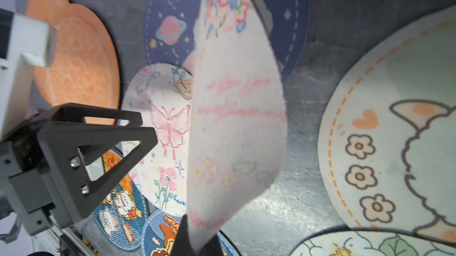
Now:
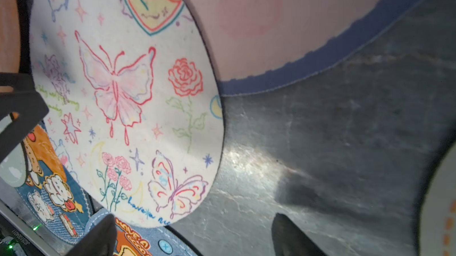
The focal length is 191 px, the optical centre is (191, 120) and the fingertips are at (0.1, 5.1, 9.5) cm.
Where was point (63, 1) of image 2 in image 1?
[144, 87]
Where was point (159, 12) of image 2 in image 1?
[191, 90]
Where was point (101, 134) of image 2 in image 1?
[159, 155]
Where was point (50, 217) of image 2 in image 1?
[115, 228]
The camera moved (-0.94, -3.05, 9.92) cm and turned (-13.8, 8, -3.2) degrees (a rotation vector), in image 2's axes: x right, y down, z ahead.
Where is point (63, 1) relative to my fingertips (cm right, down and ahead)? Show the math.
In image 1: (144, 87)
Lens distortion: small
Corrected for the turn = (144, 87) rotated by (13.8, -8, 3.2) degrees = (113, 30)
Disparity in x = 113 - 63 = 50 px
Pixels from centre = 113 - 191 = -78 px
Depth = (focal length * move right - pixels from centre * move ahead) / disparity = (191 * (-0.94) - (-78) * 9.92) / 50 = (-179.54 - (-773.76)) / 50 = 594.22 / 50 = 11.9 cm
Right of the camera: about -8.0 cm
Down from the camera: about -6.9 cm
Offset = (right, down, depth) - fingertips = (-8.0, -6.9, 11.9) - (0.1, 5.1, 9.5) = (-8.1, -12.0, 2.4) cm
Between the fingers? no
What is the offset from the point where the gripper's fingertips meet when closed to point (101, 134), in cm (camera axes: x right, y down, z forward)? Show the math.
In image 1: (159, 155)
Lens distortion: small
Corrected for the turn = (159, 155) rotated by (13.8, -8, 3.2) degrees = (131, 106)
Disparity in x = 131 - 101 = 30 px
Pixels from centre = 131 - 191 = -60 px
Depth = (focal length * move right - pixels from centre * move ahead) / disparity = (191 * (-0.94) - (-60) * 9.92) / 30 = (-179.54 - (-595.2)) / 30 = 415.66 / 30 = 13.9 cm
Right of the camera = (x - centre x) * depth / focal length = (101 - 191) * 13.9 / 191 = -6.5 cm
Down from the camera = (y - centre y) * depth / focal length = (134 - 120) * 13.9 / 191 = 1.0 cm
Offset = (right, down, depth) - fingertips = (-6.5, 1.0, 13.9) - (0.1, 5.1, 9.5) = (-6.6, -4.1, 4.4) cm
Between the fingers? no
